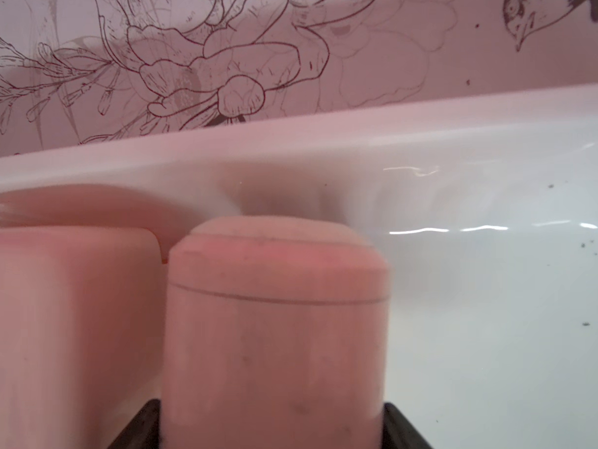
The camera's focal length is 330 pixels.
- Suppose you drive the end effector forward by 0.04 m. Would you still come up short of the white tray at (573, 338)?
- No
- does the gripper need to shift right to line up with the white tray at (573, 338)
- Yes
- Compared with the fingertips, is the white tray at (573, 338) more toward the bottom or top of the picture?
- Top
